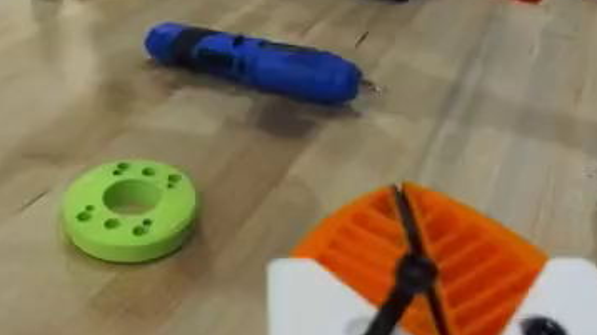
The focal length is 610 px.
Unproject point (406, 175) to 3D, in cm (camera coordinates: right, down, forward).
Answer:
(8.6, 0.7, 49.5)

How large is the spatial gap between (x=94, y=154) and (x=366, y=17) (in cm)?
40.5

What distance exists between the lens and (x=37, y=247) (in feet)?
1.246

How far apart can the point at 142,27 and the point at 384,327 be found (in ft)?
1.984

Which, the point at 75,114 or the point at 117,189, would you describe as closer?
the point at 117,189

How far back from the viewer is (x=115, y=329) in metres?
0.339

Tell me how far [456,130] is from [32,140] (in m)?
0.364

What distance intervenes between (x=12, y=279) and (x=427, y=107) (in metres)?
0.394

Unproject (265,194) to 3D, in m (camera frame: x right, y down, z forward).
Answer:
(-0.025, 0.020, 0.453)

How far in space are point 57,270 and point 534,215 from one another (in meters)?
0.345

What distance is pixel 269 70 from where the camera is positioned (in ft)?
1.798

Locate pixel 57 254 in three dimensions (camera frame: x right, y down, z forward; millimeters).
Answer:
(-154, 55, 378)

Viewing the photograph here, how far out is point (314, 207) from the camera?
17.62 inches

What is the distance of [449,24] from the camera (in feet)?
2.474

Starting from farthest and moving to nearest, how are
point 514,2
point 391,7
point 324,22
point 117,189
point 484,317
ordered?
point 514,2 > point 391,7 > point 324,22 > point 117,189 > point 484,317

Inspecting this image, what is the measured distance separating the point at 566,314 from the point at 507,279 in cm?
1.5

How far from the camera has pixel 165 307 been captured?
0.356 m

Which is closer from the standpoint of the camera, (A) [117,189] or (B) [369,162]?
(A) [117,189]

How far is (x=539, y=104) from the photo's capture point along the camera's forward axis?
0.618 meters

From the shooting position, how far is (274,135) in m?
0.516

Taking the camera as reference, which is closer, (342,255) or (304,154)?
(342,255)

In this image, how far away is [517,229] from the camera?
1.502 ft

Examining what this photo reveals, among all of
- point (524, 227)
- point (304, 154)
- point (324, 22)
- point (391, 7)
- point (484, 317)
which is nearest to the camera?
point (484, 317)
